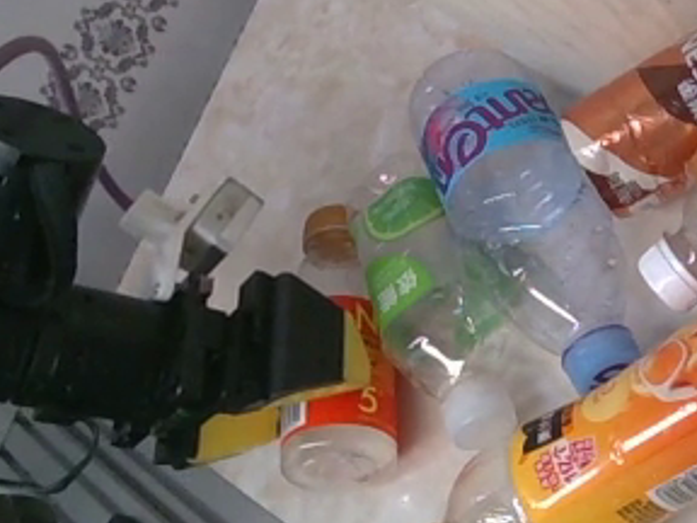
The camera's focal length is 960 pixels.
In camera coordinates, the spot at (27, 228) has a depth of 38.3 cm.
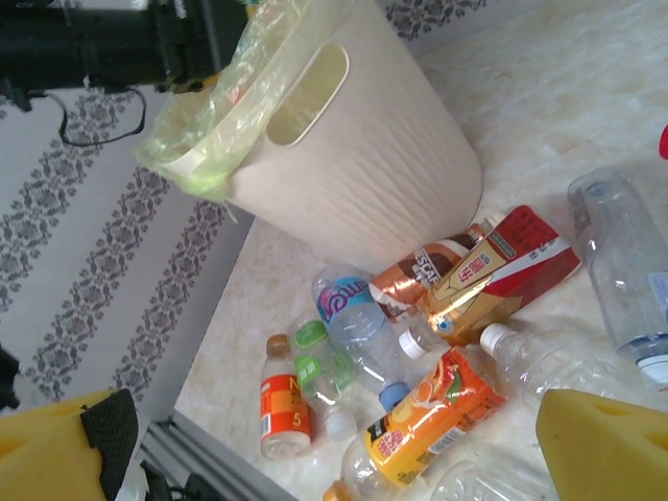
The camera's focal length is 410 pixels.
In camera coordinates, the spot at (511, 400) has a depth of 36.4 cm.
